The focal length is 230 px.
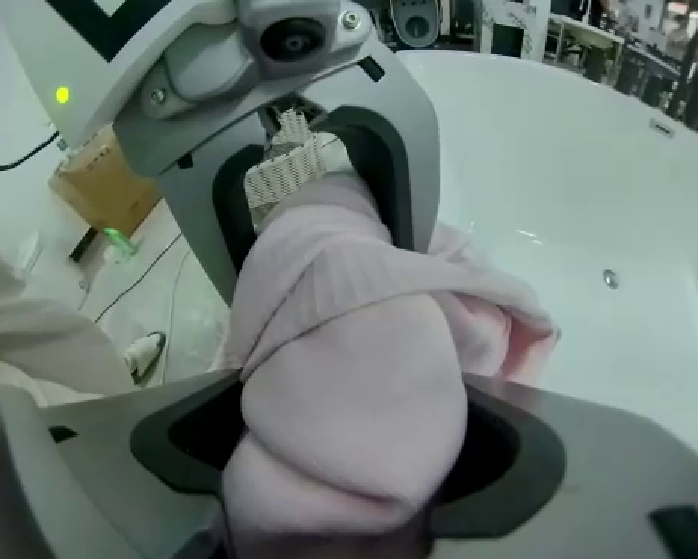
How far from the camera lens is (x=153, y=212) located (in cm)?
125.4

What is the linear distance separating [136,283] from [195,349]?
671 millimetres

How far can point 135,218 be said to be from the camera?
1.155m

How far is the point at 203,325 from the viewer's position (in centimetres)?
76.2

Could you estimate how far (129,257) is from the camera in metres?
1.067

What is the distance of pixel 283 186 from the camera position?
57.1 cm

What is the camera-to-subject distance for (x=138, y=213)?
3.816ft

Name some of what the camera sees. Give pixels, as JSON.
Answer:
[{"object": "cloth", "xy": [349, 321]}]

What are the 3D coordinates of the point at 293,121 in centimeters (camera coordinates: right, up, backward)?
(-20.9, 60.1, -73.3)

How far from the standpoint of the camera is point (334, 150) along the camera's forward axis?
3.808 ft

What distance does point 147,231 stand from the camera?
115.7 centimetres

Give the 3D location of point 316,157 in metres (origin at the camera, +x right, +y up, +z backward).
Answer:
(-0.088, 0.331, -0.563)
